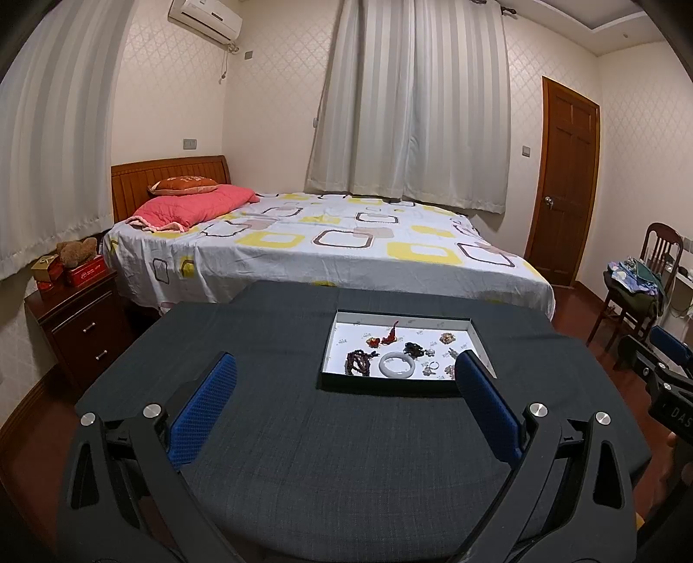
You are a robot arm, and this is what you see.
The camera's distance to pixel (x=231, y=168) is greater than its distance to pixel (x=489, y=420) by two hundred eight centimetres.
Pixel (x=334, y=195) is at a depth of two hundred eleven centimetres.
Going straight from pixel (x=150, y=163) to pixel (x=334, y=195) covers one hundred forty-four centimetres.
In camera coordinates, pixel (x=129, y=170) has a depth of one hundred seven centimetres.
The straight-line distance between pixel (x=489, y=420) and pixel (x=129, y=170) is one hundred seventy-nine centimetres.
